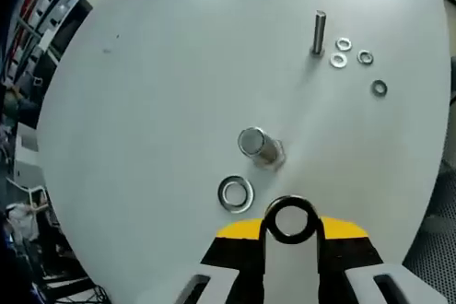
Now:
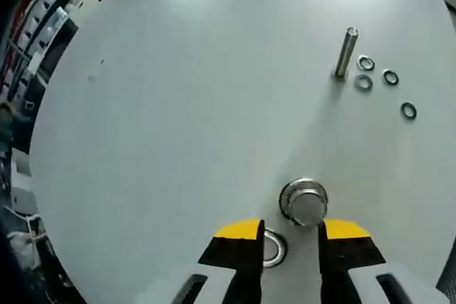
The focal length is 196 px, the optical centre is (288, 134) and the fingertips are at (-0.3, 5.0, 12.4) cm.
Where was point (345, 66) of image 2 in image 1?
[320, 45]
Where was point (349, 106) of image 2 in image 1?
[323, 82]
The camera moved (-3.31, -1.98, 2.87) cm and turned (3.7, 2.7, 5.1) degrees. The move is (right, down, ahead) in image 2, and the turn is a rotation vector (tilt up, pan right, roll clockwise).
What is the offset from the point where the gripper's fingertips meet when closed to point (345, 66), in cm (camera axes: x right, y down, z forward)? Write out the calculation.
Match in image 1: (320, 45)
Lens distortion: too large to triangulate
Depth by eye ≈ 15.7 cm
Right of the camera ≈ 4.9 cm
Down from the camera ≈ -5.8 cm
From the fingertips = (right, down, depth) - fingertips = (4.9, -5.8, 15.7) - (-0.3, 5.0, 12.4) = (5.2, -10.8, 3.3) cm
Would closing now pinch that exact spot? no
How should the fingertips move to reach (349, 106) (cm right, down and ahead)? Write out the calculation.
Match in image 1: (323, 82)
Lens distortion: small
With the camera's turn undone = (323, 82) rotated by (-3.7, -2.7, -5.1) degrees = (309, 93)
Disparity in x = 309 - 349 = -40 px
Pixels from centre = 309 - 288 = 21 px
Depth = (focal length · move right - pixels from centre · move ahead) / disparity = (196 · (-3.31) - 21 · 2.87) / (-40) = (-648.76 - 60.27) / (-40) = -709.03 / (-40) = 17.7 cm
Right of the camera ≈ 5.7 cm
Down from the camera ≈ -2.6 cm
From the fingertips = (right, down, depth) - fingertips = (5.7, -2.6, 17.7) - (-0.3, 5.0, 12.4) = (6.0, -7.6, 5.3) cm
Would closing now pinch that exact spot? no
